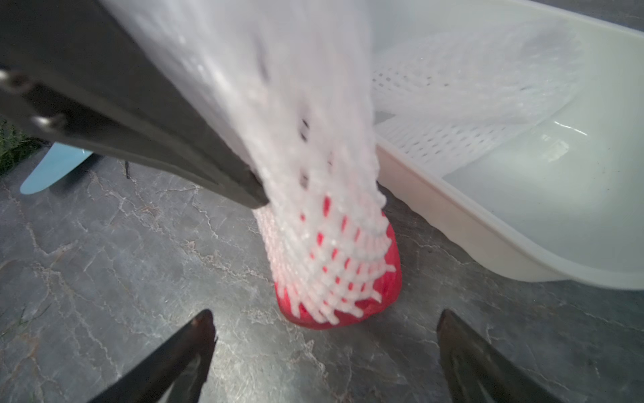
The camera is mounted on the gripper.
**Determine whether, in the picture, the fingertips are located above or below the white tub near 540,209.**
Below

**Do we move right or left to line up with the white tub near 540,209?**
Right!

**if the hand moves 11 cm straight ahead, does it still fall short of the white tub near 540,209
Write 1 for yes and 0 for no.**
0

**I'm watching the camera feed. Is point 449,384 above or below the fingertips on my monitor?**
Below

